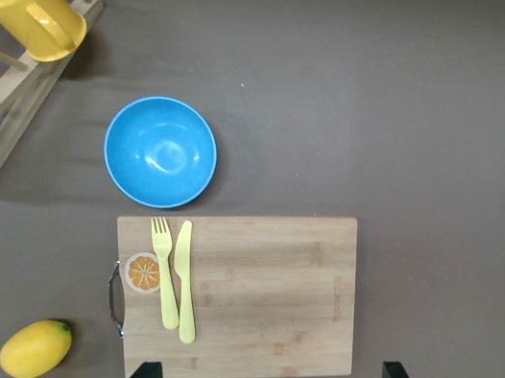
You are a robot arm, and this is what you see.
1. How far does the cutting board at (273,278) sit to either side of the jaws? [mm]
left 24
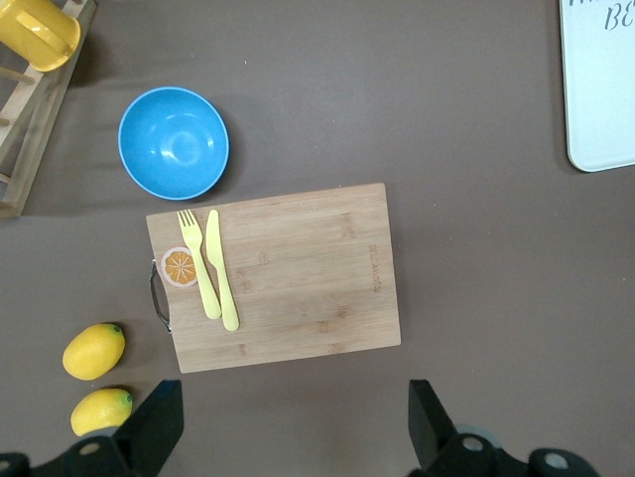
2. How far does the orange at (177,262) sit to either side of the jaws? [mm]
left 189
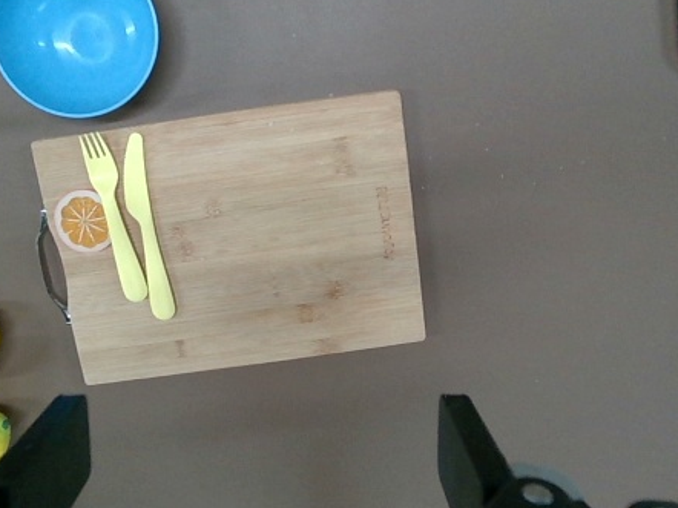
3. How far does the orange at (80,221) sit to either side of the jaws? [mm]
left 189
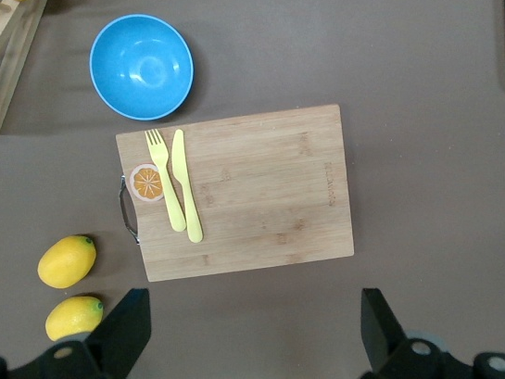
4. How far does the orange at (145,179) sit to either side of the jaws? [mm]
left 189
